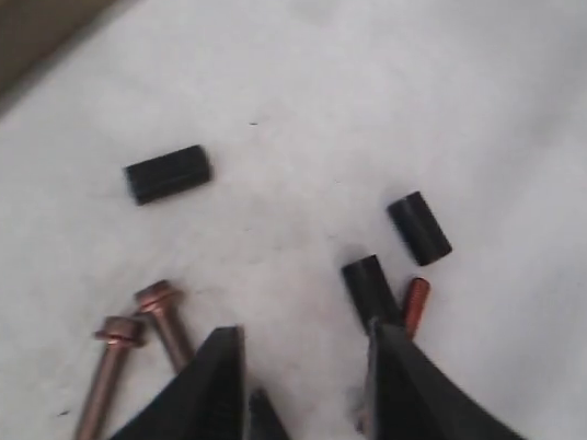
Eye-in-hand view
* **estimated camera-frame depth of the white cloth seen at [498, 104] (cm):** 27.7
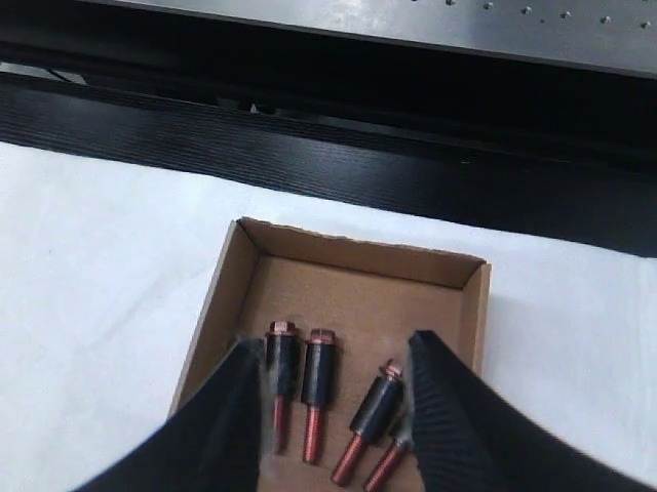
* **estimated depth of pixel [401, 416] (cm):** 29.4
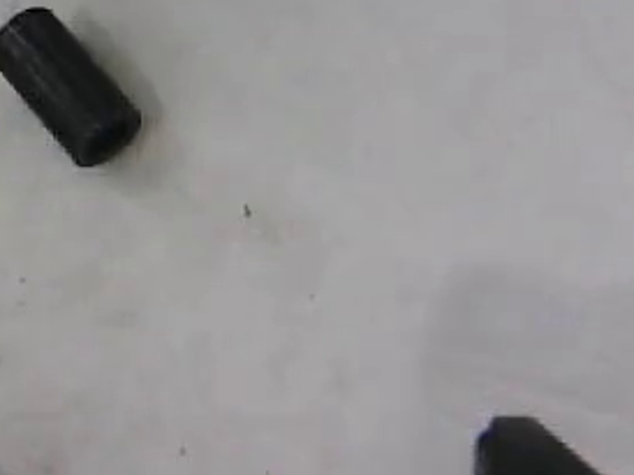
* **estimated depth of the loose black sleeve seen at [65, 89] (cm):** 23.9
